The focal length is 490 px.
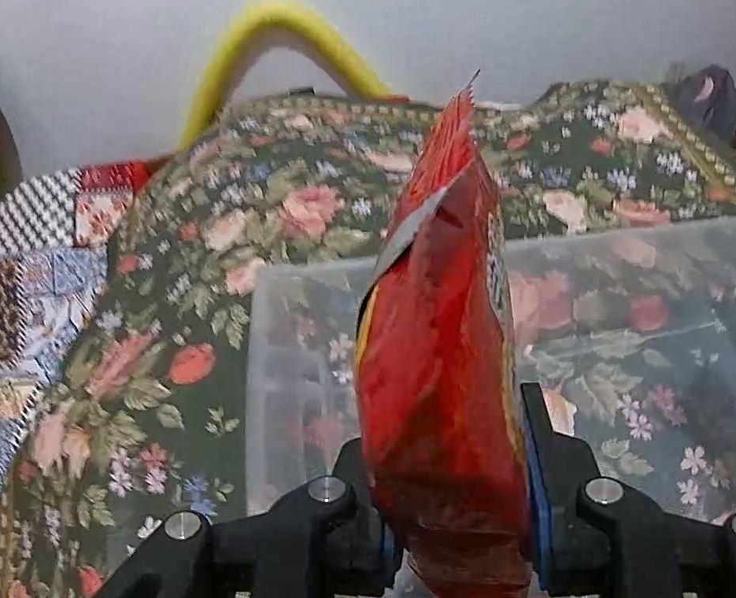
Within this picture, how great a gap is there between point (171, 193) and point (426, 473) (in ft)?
1.418

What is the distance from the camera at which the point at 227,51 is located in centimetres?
112.0

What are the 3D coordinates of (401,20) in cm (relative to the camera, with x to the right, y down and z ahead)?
(5.7, -73.1, 112.5)

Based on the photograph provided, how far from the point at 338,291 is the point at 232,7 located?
3.829ft

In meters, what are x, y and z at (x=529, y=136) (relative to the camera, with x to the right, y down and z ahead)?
(0.159, -0.165, 0.450)

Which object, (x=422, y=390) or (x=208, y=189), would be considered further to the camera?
(x=208, y=189)

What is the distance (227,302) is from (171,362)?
51mm

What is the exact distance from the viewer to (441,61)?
1.225m

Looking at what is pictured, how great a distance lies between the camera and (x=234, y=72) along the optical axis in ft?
3.834

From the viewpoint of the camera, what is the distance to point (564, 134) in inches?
16.98

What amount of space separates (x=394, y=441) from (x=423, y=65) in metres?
1.346

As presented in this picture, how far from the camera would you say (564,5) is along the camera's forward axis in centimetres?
110.9

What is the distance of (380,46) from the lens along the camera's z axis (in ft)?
3.854

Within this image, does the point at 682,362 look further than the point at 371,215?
No

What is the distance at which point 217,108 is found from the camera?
1.237m

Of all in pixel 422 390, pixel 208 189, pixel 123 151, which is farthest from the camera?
pixel 123 151

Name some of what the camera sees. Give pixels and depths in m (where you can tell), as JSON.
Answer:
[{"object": "red snack bag", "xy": [441, 367], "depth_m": 0.066}, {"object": "floral bedspread", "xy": [309, 175], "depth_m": 0.369}, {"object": "clear plastic container", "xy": [279, 367]}]

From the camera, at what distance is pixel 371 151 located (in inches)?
18.16
